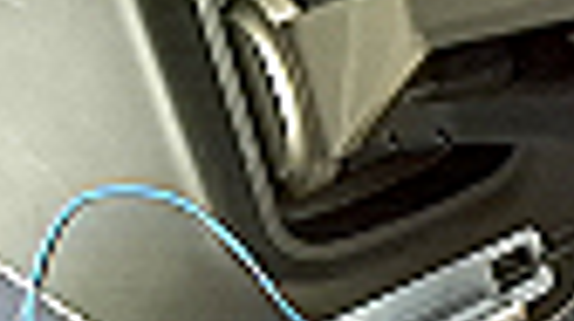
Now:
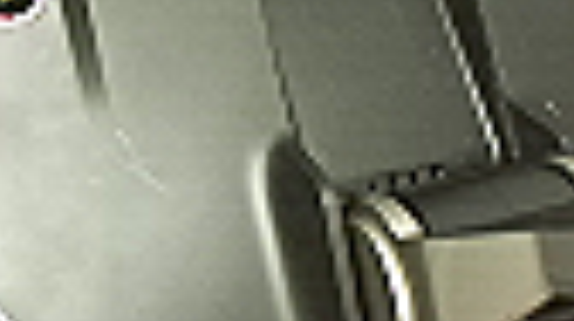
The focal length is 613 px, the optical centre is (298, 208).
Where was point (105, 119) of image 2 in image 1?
out of view
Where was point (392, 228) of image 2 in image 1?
[269, 16]
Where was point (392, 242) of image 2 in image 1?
[269, 30]
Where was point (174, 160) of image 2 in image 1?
out of view
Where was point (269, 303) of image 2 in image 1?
[154, 124]
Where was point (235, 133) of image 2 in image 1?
out of view
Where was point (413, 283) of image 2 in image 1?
[293, 74]
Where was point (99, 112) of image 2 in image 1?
out of view
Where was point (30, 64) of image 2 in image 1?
out of view
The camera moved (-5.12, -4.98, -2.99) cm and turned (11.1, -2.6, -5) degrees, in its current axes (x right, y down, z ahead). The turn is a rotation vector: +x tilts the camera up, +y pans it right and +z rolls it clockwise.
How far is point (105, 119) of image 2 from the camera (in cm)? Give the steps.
In image 1: out of view, so can't triangulate
Depth ≈ 40.2 cm
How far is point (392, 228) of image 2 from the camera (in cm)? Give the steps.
In image 1: (269, 16)
Lens distortion: small
Corrected for the turn = (269, 16) rotated by (-11.1, 2.6, 5) degrees = (309, 140)
Shift in y = 140 − 228 = -88 px
Pixels from centre = 140 − 208 = -68 px
Depth = (focal length × move down − pixels from centre × move ahead) ÷ shift = (613 × (-4.98) − (-68) × (-2.99)) ÷ (-88) = (-3052.74 − 203.32) ÷ (-88) = -3256.06 ÷ (-88) = 37.0 cm
